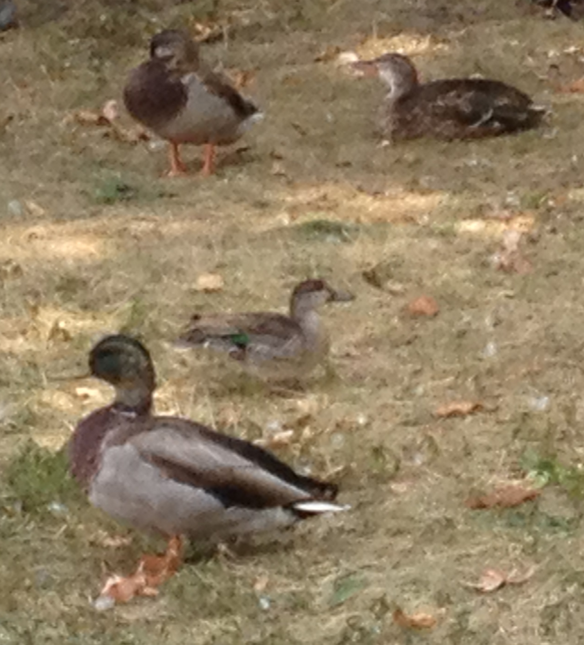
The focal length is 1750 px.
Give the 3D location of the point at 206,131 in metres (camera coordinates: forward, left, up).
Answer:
(8.62, 0.42, 0.94)

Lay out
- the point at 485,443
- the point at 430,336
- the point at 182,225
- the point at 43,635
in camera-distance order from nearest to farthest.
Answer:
1. the point at 43,635
2. the point at 485,443
3. the point at 430,336
4. the point at 182,225

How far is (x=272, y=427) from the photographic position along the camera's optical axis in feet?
18.9

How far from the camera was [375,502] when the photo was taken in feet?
17.2

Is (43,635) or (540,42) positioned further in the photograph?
(540,42)

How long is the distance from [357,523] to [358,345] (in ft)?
5.08

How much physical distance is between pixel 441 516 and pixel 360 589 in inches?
20.2

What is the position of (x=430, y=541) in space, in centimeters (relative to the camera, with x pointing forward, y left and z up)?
(499, -40, -62)

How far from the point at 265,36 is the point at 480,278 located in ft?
15.8

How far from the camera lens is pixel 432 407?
5.95 m

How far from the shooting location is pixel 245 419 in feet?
19.2

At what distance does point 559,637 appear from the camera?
4445mm

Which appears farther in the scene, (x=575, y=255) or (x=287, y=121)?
(x=287, y=121)

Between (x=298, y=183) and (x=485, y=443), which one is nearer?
(x=485, y=443)

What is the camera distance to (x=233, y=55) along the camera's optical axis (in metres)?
11.1

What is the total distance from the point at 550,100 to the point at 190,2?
3196 mm

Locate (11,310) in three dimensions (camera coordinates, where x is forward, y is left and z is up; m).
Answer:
(6.86, 1.10, 0.05)

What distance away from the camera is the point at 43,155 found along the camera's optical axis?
30.2 feet

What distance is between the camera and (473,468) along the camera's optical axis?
5449 mm

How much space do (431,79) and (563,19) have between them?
1.39m

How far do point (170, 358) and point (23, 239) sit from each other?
5.32 feet

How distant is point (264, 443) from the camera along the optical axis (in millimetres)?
5625

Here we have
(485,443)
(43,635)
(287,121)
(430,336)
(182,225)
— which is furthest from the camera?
(287,121)
